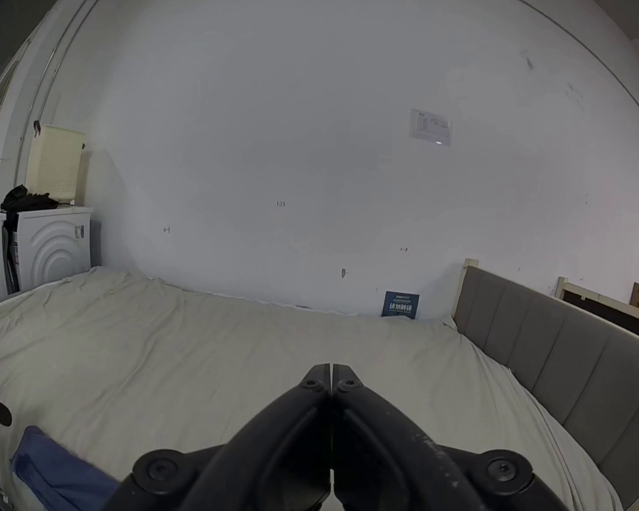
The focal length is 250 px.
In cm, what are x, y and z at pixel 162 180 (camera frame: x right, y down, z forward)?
(-86.8, -41.3, 114.8)

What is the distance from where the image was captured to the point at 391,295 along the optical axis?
1159mm

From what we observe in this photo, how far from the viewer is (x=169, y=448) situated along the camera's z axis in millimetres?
294

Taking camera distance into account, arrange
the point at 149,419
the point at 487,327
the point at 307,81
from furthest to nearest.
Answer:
the point at 307,81 → the point at 487,327 → the point at 149,419

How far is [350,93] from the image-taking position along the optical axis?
103.3cm

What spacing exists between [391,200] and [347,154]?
0.299m

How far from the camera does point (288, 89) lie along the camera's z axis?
1.045 meters

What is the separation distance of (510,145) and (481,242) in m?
0.596

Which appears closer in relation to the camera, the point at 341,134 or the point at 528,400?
the point at 528,400

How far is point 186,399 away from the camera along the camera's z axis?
42.4 centimetres

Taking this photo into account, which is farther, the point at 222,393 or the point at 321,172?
the point at 321,172

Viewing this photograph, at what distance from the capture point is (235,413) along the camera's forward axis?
423 mm

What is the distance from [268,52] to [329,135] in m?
0.618

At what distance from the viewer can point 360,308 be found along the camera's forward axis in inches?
46.27

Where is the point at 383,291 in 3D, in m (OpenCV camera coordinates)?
(0.313, 0.176, 1.159)

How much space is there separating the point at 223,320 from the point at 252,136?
0.854 m

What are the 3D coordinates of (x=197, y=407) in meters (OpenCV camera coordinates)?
(-0.261, 0.315, 0.413)

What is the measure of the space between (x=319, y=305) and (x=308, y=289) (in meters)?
0.092

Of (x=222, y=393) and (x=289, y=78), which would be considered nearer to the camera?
(x=222, y=393)

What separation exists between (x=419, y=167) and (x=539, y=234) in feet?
2.828

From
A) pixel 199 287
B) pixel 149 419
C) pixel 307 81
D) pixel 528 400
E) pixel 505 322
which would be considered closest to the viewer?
pixel 149 419

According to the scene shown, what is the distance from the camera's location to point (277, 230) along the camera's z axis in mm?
1150

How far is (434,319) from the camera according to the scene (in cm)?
111.4
